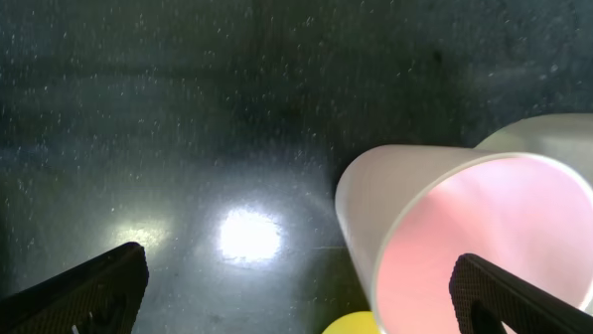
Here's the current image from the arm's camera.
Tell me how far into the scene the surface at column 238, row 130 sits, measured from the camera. The camera is 16.2 centimetres from the surface at column 238, row 130.
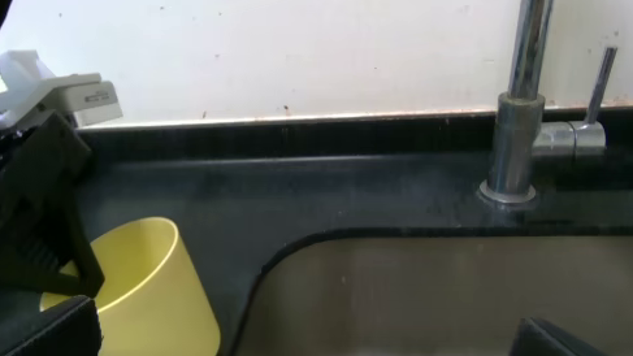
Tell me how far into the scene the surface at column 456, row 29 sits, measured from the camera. The camera is 44.8 centimetres from the surface at column 456, row 29.
